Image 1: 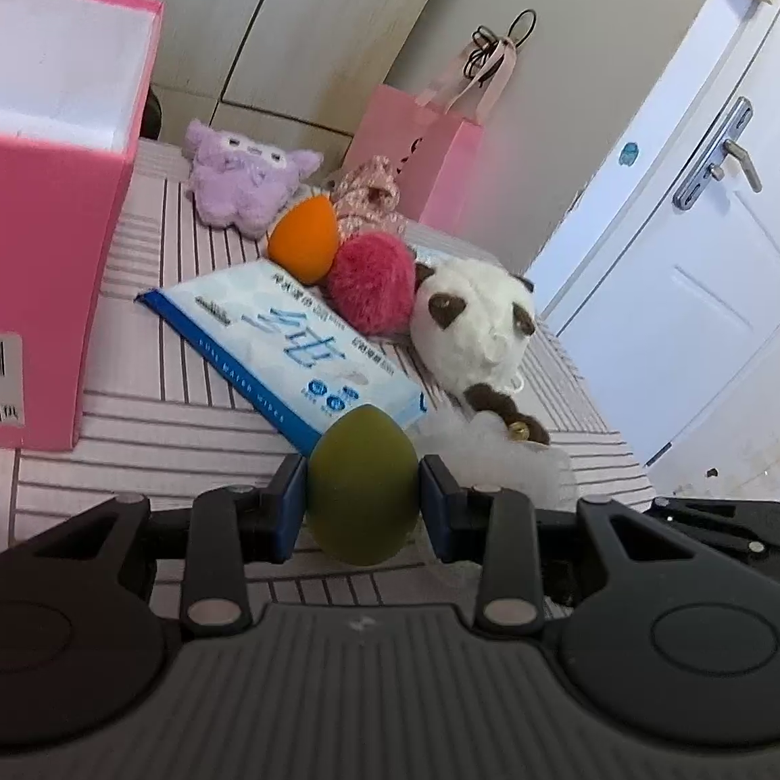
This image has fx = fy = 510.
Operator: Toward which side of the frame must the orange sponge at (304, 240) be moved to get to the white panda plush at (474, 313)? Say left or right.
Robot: Right
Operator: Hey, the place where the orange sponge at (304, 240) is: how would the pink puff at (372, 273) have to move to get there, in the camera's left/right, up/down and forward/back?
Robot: Left by 1.4 inches, then up by 0.8 inches, then forward by 0.1 inches
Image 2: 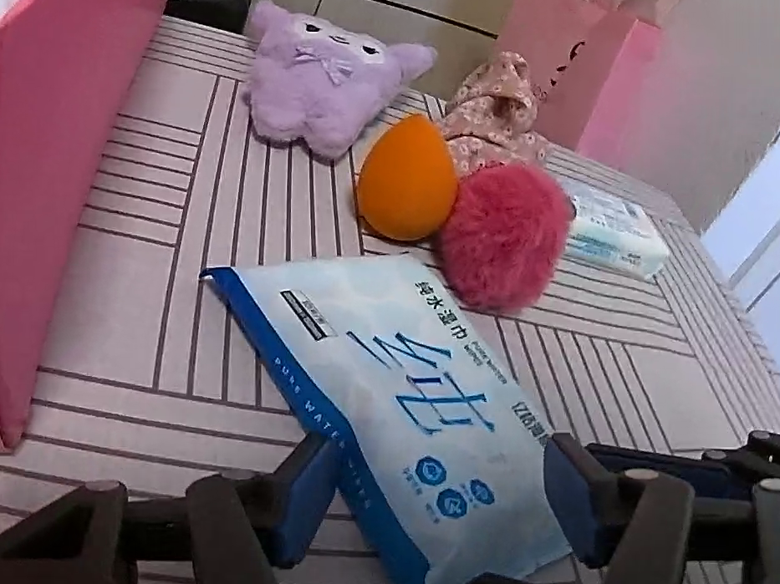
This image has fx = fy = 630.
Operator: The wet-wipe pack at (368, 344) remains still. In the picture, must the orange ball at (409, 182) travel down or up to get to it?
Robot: Down
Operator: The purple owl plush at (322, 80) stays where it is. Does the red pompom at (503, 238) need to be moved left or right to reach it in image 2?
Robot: Left
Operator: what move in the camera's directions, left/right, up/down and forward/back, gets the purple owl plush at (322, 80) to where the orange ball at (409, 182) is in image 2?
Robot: Right by 1.6 inches, then down by 2.1 inches, then back by 1.2 inches
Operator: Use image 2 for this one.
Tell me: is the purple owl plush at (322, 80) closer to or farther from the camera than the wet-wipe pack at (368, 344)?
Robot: Farther
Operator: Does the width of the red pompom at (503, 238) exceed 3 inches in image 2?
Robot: No
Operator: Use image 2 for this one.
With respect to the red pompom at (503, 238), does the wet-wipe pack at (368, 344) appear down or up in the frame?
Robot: Down
